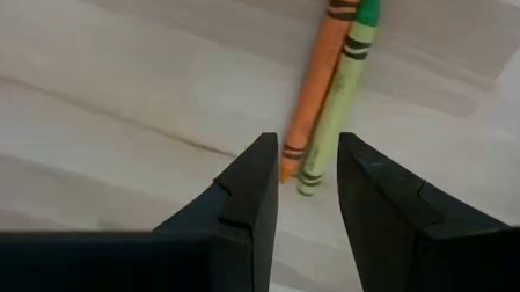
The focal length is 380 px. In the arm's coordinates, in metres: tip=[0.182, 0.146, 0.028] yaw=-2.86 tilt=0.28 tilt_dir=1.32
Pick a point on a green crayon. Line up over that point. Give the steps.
Green crayon: at (342, 82)
Where the gripper would land: (325, 89)
Gap right in the image ≈ 0.005 m
Gap up in the image ≈ 0.004 m
Image right, in the arm's axes = (cos(yaw), sin(yaw)) = (cos(-2.86), sin(-2.86)) = (-0.961, -0.278)
Image up, in the arm's axes = (-sin(yaw), cos(yaw)) = (0.278, -0.961)
Move = gap right × image right + gap up × image up = 0.005 × (-0.961, -0.278) + 0.004 × (0.278, -0.961) = (-0.004, -0.005) m
Target = tip + move = (0.182, 0.146) + (-0.004, -0.005) = (0.178, 0.141) m
Distance to move = √((-0.004)² + (-0.005)²) = 0.006 m
Already lined up (within 0.02 m)? 0.006 < 0.02, so yes
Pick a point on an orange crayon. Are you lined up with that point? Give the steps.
Orange crayon: at (317, 68)
Where the gripper would land: (325, 89)
Gap right in the image ≈ -0.003 m
Gap up in the image ≈ 0.007 m
Image right, in the arm's axes = (cos(yaw), sin(yaw)) = (cos(-2.86), sin(-2.86)) = (-0.961, -0.278)
Image up, in the arm's axes = (-sin(yaw), cos(yaw)) = (0.278, -0.961)
Move = gap right × image right + gap up × image up = -0.003 × (-0.961, -0.278) + 0.007 × (0.278, -0.961) = (0.005, -0.006) m
Target = tip + move = (0.182, 0.146) + (0.005, -0.006) = (0.187, 0.140) m
Distance to move = √(0.005² + (-0.006)²) = 0.008 m
Lined up (within 0.02 m)? 0.008 < 0.02, so yes
